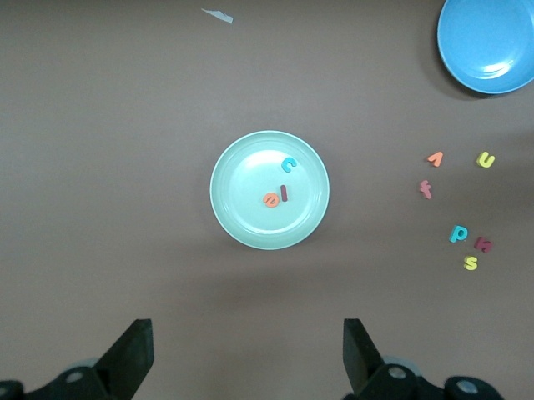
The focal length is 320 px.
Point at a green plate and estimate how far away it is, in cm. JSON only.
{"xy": [251, 217], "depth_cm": 55.4}
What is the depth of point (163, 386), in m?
0.590
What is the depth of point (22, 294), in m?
0.566
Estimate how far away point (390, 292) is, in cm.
58.4
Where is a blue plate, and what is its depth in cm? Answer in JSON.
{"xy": [488, 41], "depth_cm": 53.8}
